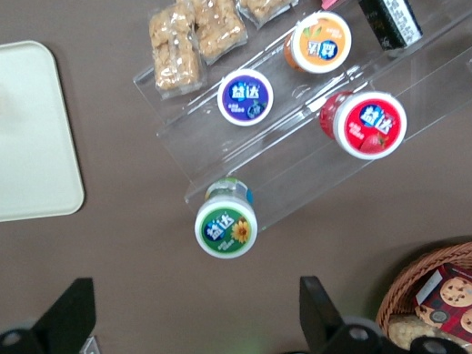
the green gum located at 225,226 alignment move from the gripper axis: right by 1.1 cm and down by 2.3 cm
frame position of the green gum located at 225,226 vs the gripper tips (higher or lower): higher
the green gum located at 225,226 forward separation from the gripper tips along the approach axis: 14.6 cm
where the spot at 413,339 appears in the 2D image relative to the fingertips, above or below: below
